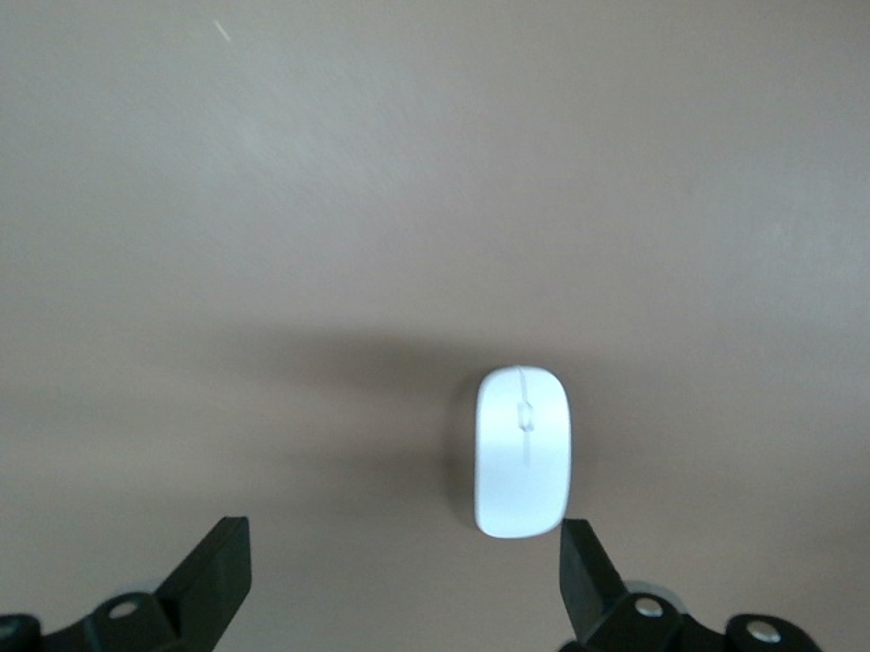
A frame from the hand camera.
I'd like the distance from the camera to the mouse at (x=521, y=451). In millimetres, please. 320
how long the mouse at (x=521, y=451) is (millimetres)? 112
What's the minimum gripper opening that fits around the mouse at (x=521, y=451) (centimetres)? 6.1
